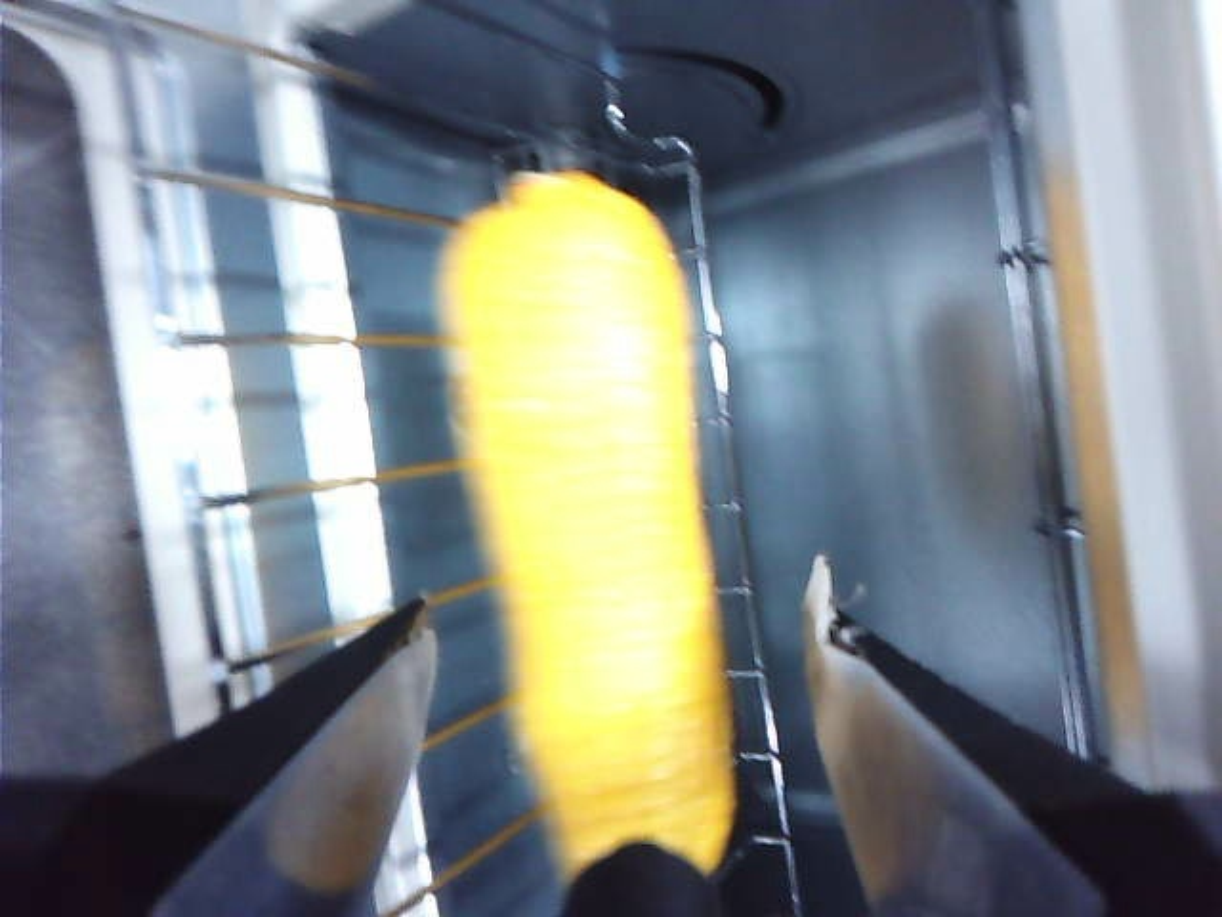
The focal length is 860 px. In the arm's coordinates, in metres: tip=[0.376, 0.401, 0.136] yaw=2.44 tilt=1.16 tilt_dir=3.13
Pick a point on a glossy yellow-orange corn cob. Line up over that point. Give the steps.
Glossy yellow-orange corn cob: at (583, 518)
Where the gripper would land: (625, 621)
Offset right in the picture ~ 0.000 m
Offset up in the picture ~ 0.017 m
Picture right, in the arm's axes = (cos(yaw), sin(yaw)) = (cos(2.44), sin(2.44)) = (-0.764, 0.645)
Picture up, in the arm's axes = (-sin(yaw), cos(yaw)) = (-0.645, -0.764)
Move = offset right * picture right + offset up * picture up = 0.000 * (-0.764, 0.645) + 0.017 * (-0.645, -0.764) = (-0.011, -0.013) m
New position = tip + move = (0.376, 0.401) + (-0.011, -0.013) = (0.365, 0.388) m
Distance to move = sqrt((-0.011)**2 + (-0.013)**2) = 0.017 m
Lined up before moving (within 0.02 m)? 0.017 < 0.02, so yes
